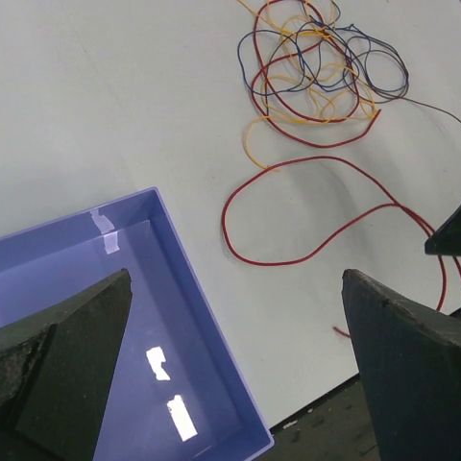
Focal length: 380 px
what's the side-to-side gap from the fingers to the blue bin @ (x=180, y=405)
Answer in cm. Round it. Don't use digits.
Left by five centimetres
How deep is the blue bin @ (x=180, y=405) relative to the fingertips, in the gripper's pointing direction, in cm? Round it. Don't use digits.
One centimetre
